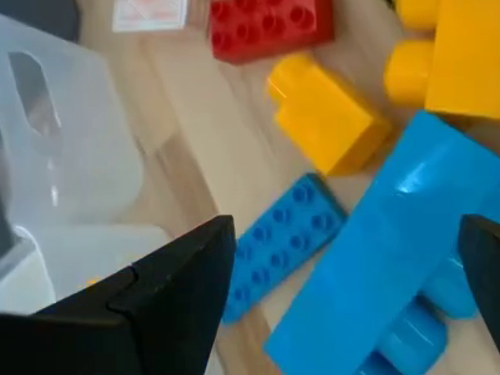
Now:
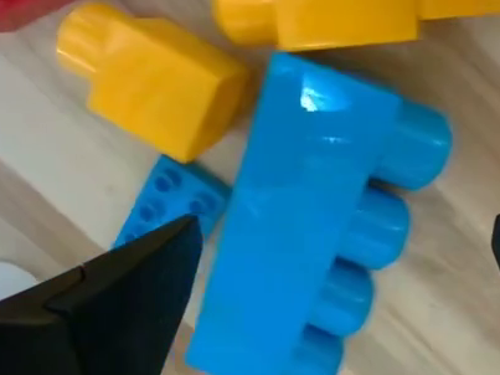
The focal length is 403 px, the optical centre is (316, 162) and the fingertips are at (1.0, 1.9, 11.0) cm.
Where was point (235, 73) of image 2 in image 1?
[382, 123]
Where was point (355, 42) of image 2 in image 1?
[484, 114]
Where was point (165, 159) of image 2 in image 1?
[306, 177]
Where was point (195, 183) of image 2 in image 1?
[322, 202]
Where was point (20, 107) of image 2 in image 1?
[220, 116]
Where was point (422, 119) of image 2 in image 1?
out of view
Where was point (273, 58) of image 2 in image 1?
[414, 117]
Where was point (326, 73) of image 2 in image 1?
[454, 133]
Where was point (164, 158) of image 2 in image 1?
[306, 176]
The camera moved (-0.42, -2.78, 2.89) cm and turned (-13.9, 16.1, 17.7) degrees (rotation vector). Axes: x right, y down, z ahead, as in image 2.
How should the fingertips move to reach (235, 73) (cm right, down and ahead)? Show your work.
Same point in image 1: (382, 123)
Lens distortion: small
Corrected for the turn = (382, 123) rotated by (13.9, -16.1, -17.7) degrees = (238, 19)
Disparity in y = 19 − 73 = -54 px
Pixels from centre = 19 − 162 = -143 px
Depth = (focal length × move down − pixels from centre × move ahead) ÷ disparity = (403 × (-2.78) − (-143) × 2.89) ÷ (-54) = (-1120.34 − (-413.27)) ÷ (-54) = -707.07 ÷ (-54) = 13.1 cm
Right of the camera = (x − centre x) × depth ÷ focal length = (235 − 316) × 13.1 ÷ 403 = -2.6 cm
Down from the camera = (y − centre y) × depth ÷ focal length = (73 − 162) × 13.1 ÷ 403 = -2.9 cm
From the fingertips = (right, down, depth) − fingertips = (-2.6, -2.9, 13.1) − (1.0, 1.9, 11.0) = (-3.6, -4.8, 2.1) cm
Between the fingers? no
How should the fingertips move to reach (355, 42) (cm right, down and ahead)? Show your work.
Same point in image 1: (484, 114)
Lens distortion: small
Corrected for the turn = (484, 114) rotated by (13.9, -16.1, -17.7) degrees = (333, -15)
Disparity in y = -15 − 42 = -57 px
Pixels from centre = -15 − 162 = -177 px
Depth = (focal length × move down − pixels from centre × move ahead) ÷ disparity = (403 × (-2.78) − (-177) × 2.89) ÷ (-57) = (-1120.34 − (-511.53)) ÷ (-57) = -608.81 ÷ (-57) = 10.7 cm
Right of the camera = (x − centre x) × depth ÷ focal length = (355 − 316) × 10.7 ÷ 403 = 1.0 cm
Down from the camera = (y − centre y) × depth ÷ focal length = (42 − 162) × 10.7 ÷ 403 = -3.2 cm
From the fingertips = (right, down, depth) − fingertips = (1.0, -3.2, 10.7) − (1.0, 1.9, 11.0) = (0.0, -5.1, -0.3) cm
Between the fingers? no
